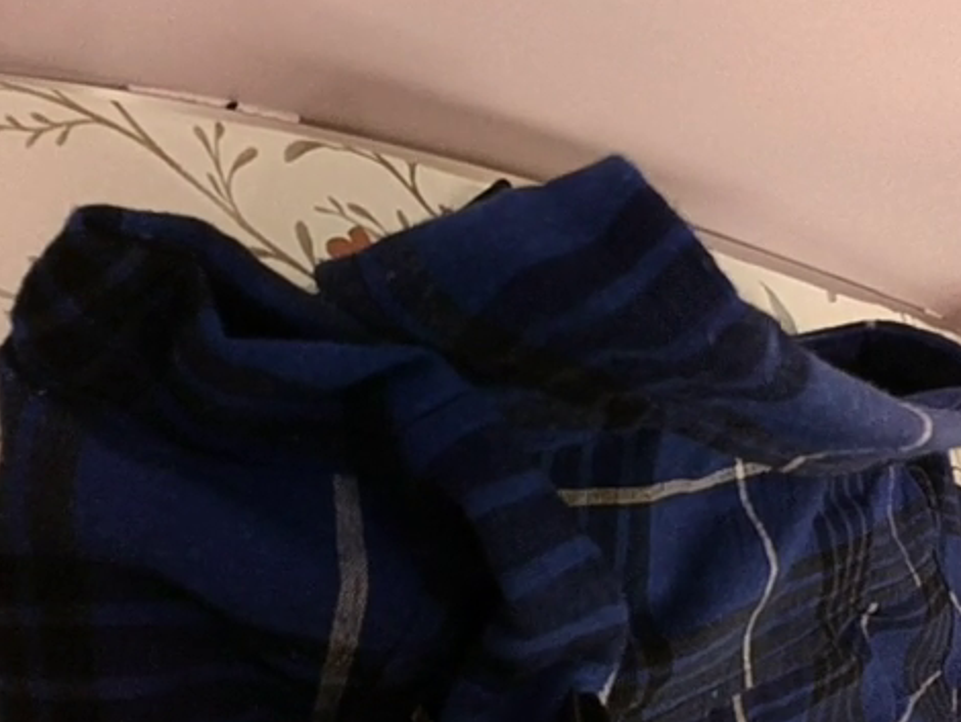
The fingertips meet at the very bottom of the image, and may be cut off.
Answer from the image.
TCP to the cloth at pixel x=495, y=479 along tool axis: 1.0 cm
end effector line-up move for the cloth at pixel x=495, y=479: 0.0 cm to the left / 3.7 cm up
